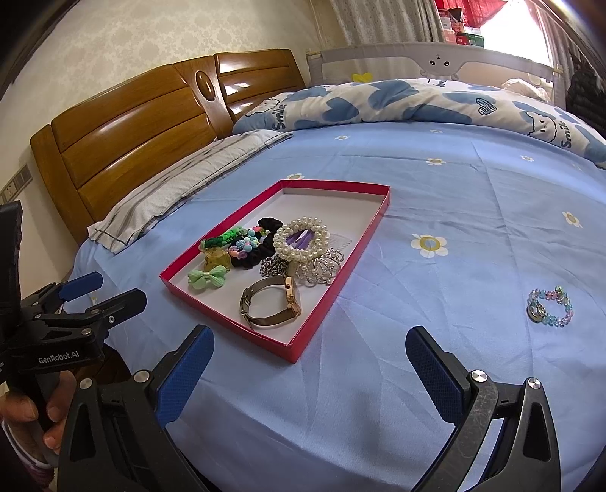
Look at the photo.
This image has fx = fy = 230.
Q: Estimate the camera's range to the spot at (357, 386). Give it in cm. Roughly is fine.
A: 15
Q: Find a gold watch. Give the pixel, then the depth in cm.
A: (271, 307), 22 centimeters
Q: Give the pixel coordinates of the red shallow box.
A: (364, 242)
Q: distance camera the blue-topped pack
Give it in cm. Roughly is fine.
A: Not in view.
